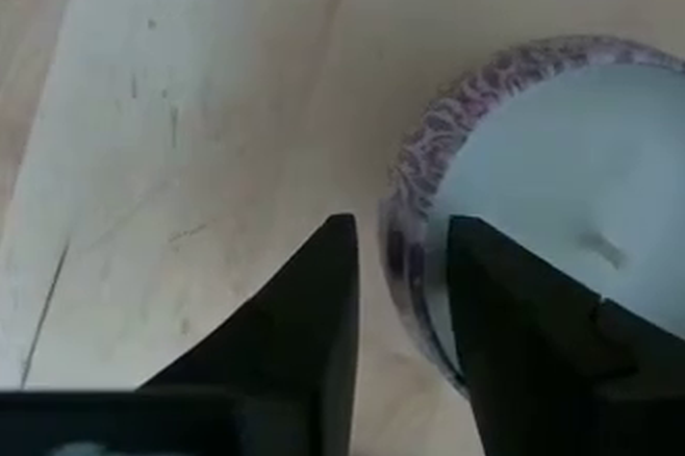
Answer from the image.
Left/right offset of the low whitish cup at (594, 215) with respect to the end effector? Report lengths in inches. 1.2 in to the right.
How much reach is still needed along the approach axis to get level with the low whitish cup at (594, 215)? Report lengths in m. 0.007 m.
